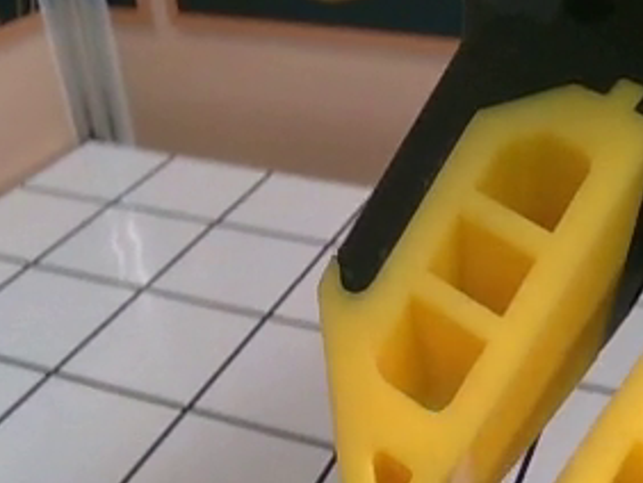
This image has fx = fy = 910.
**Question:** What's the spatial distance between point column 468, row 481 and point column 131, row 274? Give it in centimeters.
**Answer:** 59.1 cm

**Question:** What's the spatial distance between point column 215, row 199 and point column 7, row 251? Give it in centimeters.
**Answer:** 16.6 cm

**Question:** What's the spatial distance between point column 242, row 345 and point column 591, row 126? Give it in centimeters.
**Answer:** 50.2 cm

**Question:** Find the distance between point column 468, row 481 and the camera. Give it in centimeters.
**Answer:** 10.3 cm

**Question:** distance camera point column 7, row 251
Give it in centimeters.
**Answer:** 71.6 cm

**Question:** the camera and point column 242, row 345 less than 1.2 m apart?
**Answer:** Yes

